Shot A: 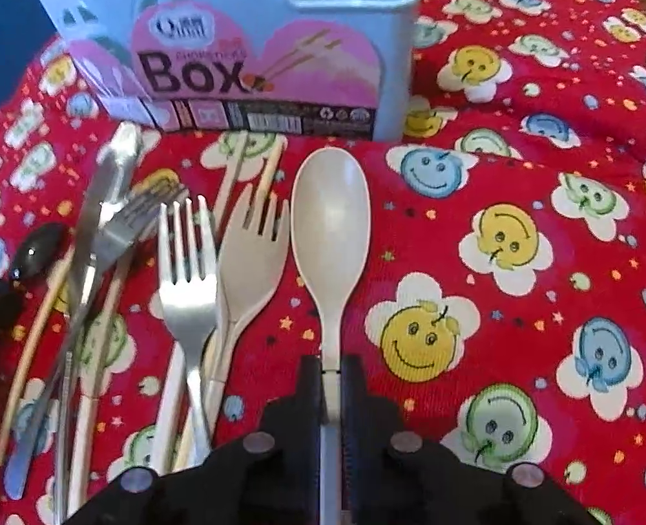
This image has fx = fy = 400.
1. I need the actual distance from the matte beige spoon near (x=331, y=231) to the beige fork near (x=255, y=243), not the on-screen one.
2.9 cm
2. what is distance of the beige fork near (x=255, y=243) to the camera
15.2 cm
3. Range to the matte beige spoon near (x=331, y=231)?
15.0 cm
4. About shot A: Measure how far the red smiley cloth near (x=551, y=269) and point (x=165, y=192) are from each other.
17.2 cm
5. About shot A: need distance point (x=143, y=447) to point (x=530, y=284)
16.1 cm
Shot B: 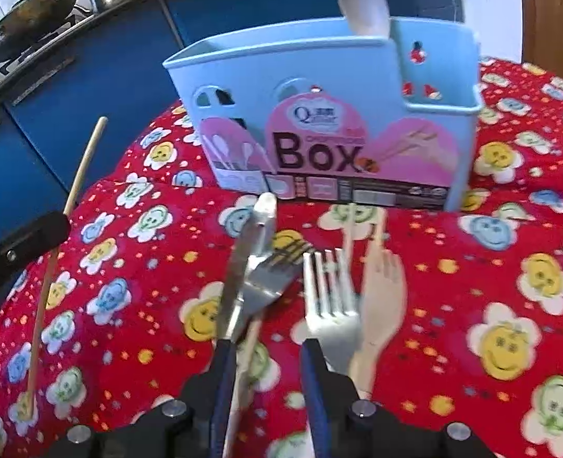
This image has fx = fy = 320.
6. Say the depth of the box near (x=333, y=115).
16.6 cm
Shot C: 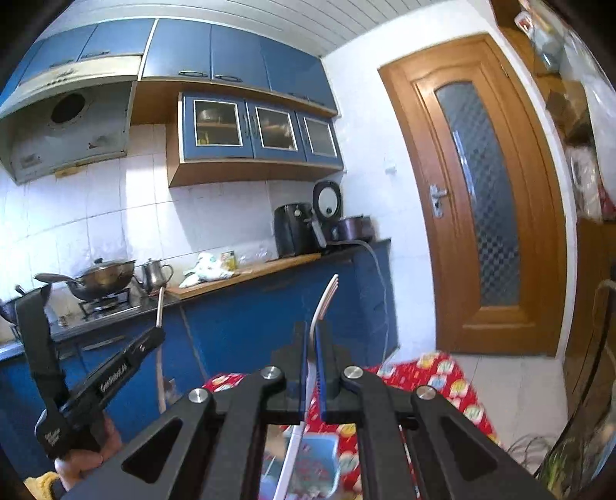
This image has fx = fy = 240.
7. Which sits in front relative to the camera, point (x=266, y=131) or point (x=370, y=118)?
point (x=266, y=131)
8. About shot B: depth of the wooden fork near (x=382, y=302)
14.7 cm
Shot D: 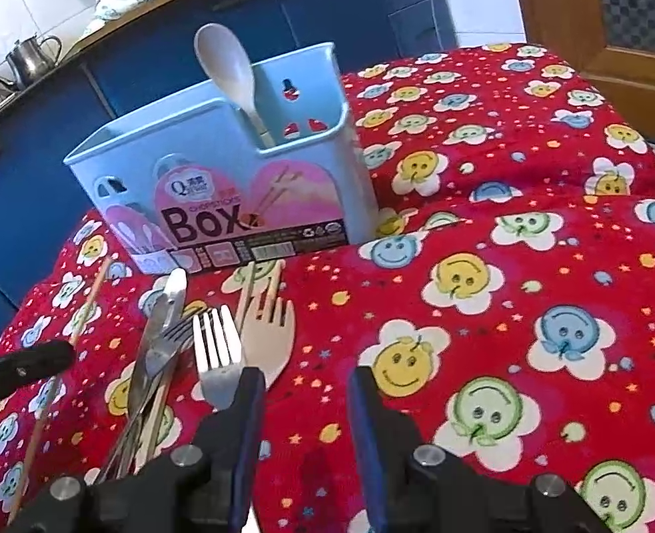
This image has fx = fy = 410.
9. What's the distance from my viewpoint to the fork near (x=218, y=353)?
19.8 cm
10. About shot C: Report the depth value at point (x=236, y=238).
132.4 cm
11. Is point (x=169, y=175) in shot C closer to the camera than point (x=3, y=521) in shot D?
no
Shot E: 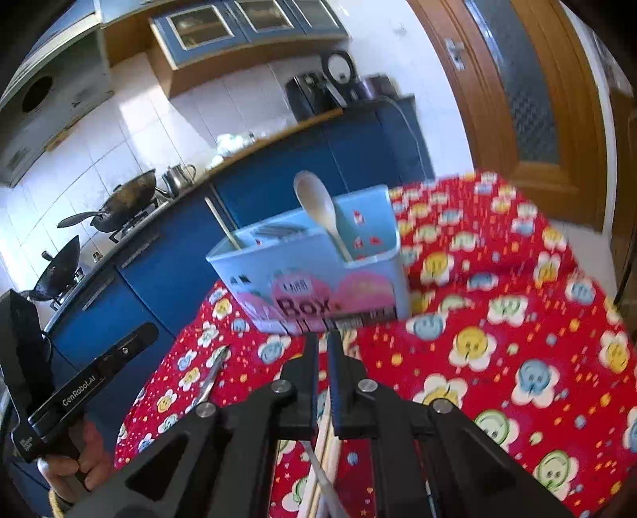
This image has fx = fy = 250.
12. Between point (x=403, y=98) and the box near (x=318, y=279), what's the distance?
138.5 cm
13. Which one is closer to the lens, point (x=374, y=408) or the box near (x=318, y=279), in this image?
point (x=374, y=408)
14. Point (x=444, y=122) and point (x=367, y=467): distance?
154.5 cm
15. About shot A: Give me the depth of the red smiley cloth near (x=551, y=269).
13.7 cm
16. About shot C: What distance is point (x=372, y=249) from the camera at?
126.4 cm
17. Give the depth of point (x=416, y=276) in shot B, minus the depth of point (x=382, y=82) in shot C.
-99.4 cm
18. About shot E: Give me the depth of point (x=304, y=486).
12.5 cm
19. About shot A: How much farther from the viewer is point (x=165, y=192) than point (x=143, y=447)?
4.5 cm
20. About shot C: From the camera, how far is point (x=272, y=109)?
114.3 cm
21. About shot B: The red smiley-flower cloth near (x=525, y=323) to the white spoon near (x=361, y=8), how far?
19.6 cm
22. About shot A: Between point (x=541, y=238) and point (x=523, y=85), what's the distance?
9.9 cm
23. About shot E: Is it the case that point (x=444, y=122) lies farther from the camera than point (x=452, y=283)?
yes
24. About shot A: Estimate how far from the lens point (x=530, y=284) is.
13.6 cm
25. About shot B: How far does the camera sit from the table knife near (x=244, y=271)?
18.0 cm
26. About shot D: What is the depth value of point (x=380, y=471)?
7.4 cm
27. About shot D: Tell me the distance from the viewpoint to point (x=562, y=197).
22.9 cm
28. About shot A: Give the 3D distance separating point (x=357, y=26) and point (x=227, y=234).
9.3 cm
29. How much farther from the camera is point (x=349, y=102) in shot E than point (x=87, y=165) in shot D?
86.1 cm
